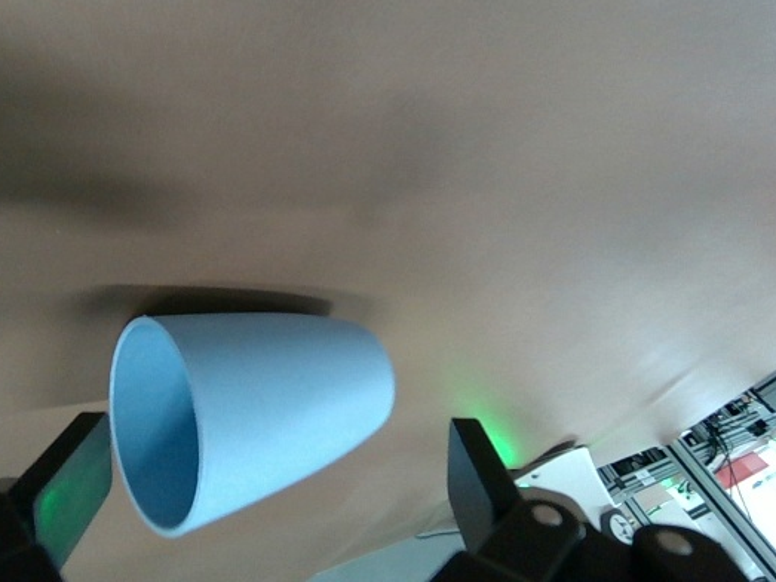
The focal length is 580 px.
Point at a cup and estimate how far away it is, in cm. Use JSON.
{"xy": [245, 417], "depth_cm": 18.4}
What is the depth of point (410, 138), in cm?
21.4
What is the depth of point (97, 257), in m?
0.194
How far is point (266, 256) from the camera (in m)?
0.230
